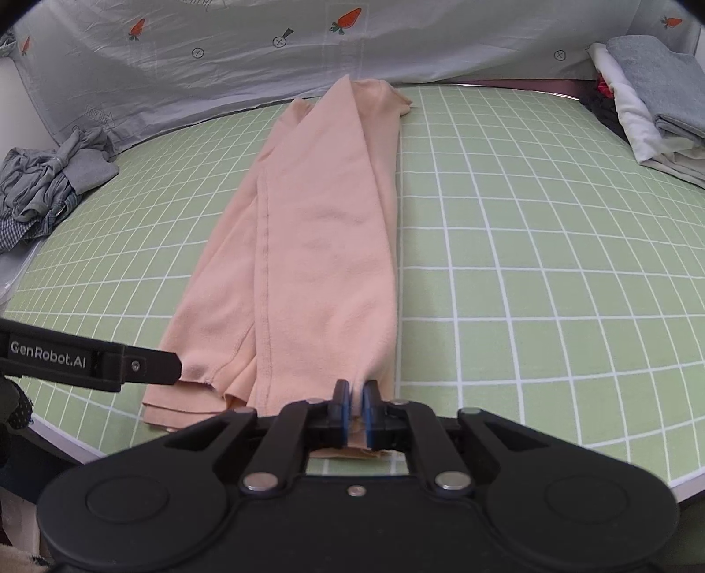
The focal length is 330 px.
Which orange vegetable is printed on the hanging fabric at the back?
Carrot
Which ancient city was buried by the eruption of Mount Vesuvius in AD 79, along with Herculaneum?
Pompeii
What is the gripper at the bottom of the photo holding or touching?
The peach-coloured fabric
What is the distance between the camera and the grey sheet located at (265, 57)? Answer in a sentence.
Judging by eye, the grey sheet located at (265, 57) is 20.0 in from the camera.
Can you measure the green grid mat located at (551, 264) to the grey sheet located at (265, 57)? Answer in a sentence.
The green grid mat located at (551, 264) and the grey sheet located at (265, 57) are 25.5 in apart.
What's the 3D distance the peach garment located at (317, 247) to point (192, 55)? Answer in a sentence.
In the real scene, the peach garment located at (317, 247) and point (192, 55) are separated by 26.0 in, point to point.
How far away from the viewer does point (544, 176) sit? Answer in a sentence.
Point (544, 176) appears at a camera distance of 12.2 in.
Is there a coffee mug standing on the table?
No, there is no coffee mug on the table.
